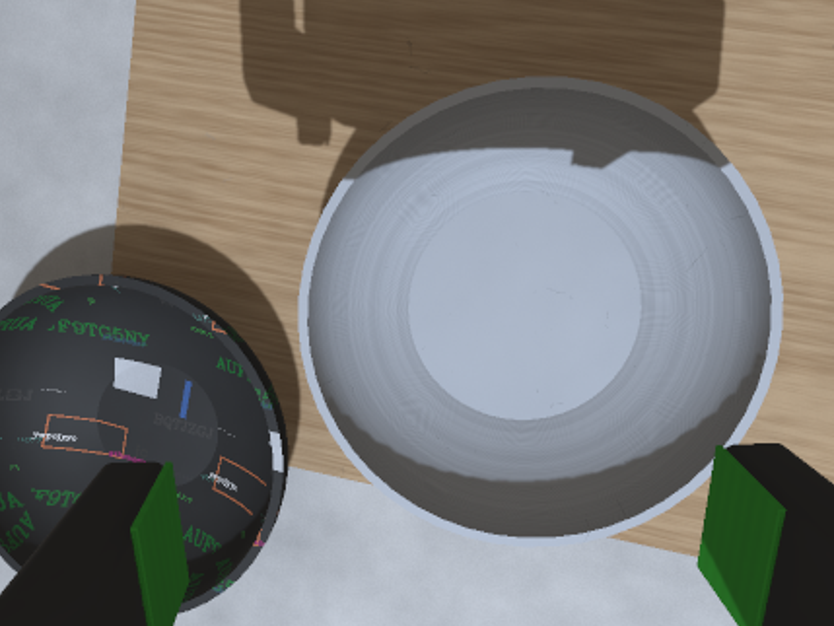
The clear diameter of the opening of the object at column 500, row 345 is 15.1 cm.
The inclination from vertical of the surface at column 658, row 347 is 52°.
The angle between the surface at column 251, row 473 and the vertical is 57°.
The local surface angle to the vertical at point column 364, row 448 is 12°.
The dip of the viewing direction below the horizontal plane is 81°.
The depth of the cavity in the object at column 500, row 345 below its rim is 4.6 cm.
